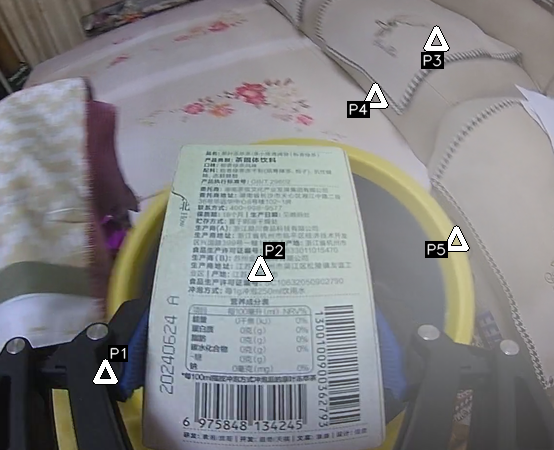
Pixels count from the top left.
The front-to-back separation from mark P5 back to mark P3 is 46 cm.
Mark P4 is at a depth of 85 cm.
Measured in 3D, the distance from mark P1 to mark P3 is 94 cm.
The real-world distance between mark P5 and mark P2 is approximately 14 cm.
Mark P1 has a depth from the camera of 6 cm.
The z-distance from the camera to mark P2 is 10 cm.
